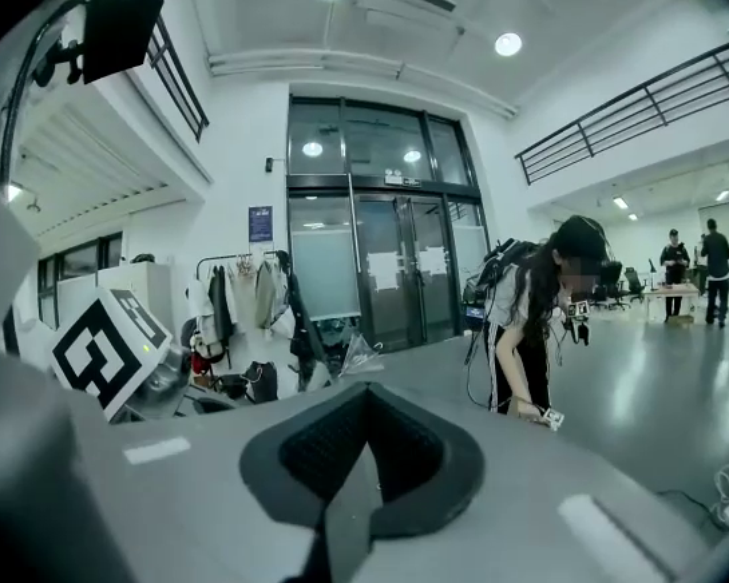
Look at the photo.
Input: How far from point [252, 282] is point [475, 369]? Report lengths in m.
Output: Best guess: 2.732 m.
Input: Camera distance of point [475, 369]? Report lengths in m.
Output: It's roughly 1.971 m from the lens.
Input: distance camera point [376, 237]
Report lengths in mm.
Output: I'd say 2931 mm.
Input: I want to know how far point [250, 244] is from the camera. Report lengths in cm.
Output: Point [250, 244] sits about 221.2 cm away.
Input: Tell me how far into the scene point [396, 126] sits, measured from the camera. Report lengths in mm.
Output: About 3052 mm from the camera.
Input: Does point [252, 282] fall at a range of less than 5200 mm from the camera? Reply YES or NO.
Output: YES.
